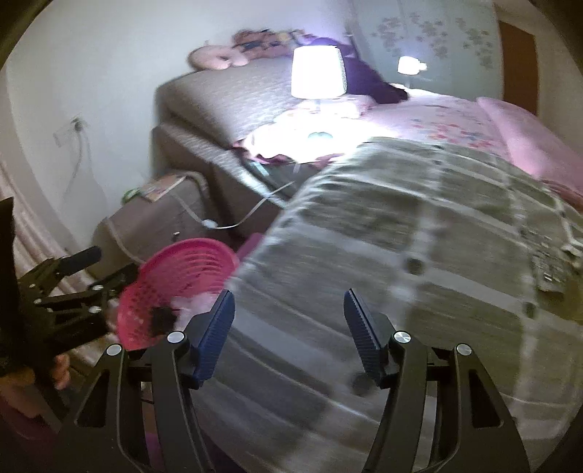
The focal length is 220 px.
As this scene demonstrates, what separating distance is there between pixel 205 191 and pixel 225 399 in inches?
35.06

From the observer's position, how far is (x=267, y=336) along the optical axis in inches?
5.66

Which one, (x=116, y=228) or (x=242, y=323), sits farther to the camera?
(x=116, y=228)

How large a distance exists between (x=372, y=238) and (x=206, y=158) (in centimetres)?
84.4

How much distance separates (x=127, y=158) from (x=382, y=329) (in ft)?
3.965

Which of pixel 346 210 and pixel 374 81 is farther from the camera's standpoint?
pixel 374 81

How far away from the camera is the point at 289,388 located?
0.116 m

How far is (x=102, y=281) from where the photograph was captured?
0.124 meters

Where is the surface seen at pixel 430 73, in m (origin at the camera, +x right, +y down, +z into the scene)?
(2.012, -2.379, 2.064)

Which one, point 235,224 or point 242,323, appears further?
point 235,224

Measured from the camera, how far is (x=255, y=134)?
2.808 feet

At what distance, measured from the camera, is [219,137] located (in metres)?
0.857

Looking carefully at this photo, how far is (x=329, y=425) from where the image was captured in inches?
3.71

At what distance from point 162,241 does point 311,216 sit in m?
0.789

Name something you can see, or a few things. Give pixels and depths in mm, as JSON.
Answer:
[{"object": "pink basket", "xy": [175, 277], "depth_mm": 349}, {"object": "blurred checked quilt", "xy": [419, 255], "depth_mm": 165}, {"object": "bed", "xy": [438, 116], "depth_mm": 862}, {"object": "lit lamp", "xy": [317, 72], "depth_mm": 562}]

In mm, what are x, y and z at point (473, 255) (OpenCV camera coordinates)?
(164, 15, 150)

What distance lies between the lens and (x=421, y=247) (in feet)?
0.558

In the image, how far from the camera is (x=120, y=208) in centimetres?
83.6
